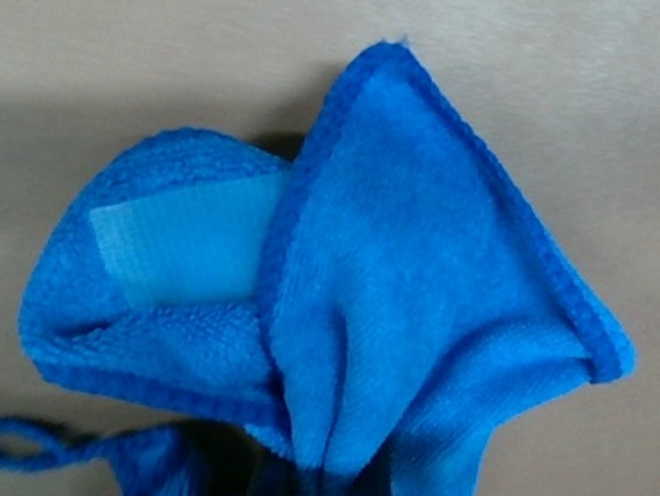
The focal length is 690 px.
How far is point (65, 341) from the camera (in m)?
0.14
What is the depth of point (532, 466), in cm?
18.6
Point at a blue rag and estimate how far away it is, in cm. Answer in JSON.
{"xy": [341, 302], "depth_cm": 14.1}
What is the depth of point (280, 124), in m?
0.16
